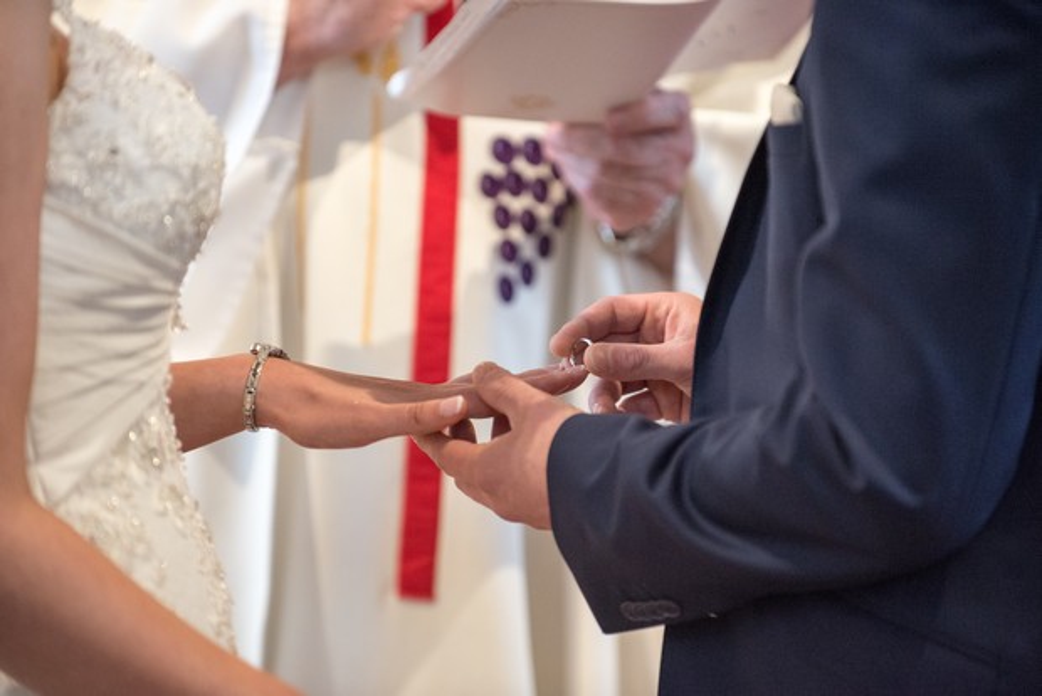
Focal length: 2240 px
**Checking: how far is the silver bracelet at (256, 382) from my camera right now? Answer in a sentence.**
The depth is 127 cm.

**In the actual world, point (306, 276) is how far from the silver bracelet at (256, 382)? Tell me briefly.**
Just about 36 cm.

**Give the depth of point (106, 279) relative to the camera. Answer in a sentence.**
The camera is 108 cm from point (106, 279).

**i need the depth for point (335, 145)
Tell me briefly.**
Estimated at 162 cm.

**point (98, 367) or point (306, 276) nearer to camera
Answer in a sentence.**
Point (98, 367) is nearer.

